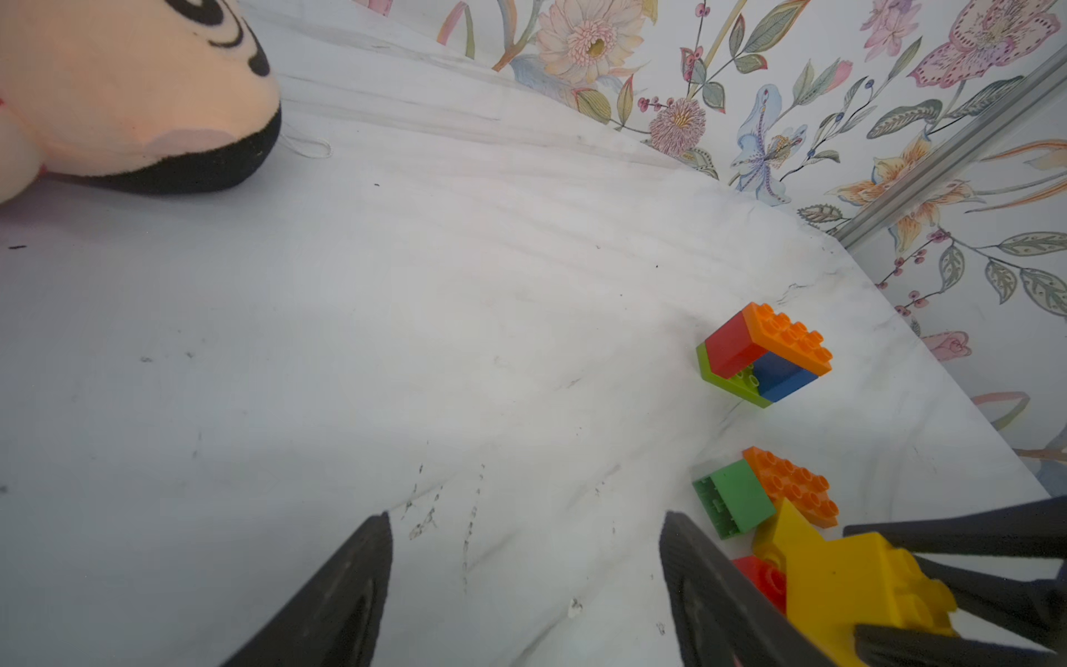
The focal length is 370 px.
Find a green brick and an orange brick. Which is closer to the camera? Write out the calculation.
Green brick: pixel (742, 385), depth ≈ 29.0 cm
Orange brick: pixel (791, 482), depth ≈ 24.9 cm
Compare the depths: 24.9 < 29.0
Answer: orange brick
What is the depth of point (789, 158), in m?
0.65
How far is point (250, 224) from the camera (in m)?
0.20
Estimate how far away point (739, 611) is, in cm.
6.4
